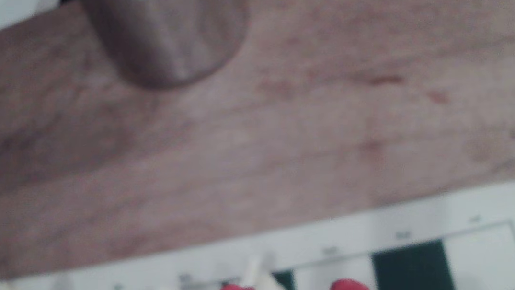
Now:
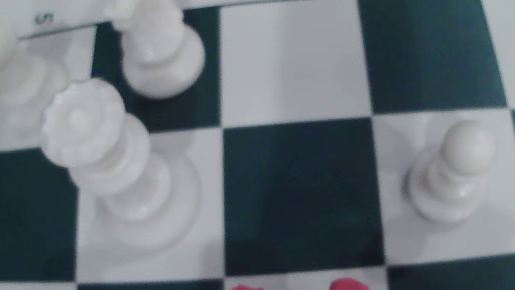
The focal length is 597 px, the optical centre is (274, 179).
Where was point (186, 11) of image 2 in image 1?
[273, 273]
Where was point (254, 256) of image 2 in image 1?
out of view
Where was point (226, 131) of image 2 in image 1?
out of view
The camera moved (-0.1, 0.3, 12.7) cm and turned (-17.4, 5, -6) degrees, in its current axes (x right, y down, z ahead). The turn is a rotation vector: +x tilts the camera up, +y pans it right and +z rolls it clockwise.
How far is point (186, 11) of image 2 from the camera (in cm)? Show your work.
Match in image 1: (273, 273)
Lens distortion: too large to triangulate
Depth ~ 15.7 cm
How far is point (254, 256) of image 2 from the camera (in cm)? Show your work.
Match in image 1: out of view, so can't triangulate
Depth ~ 13.5 cm
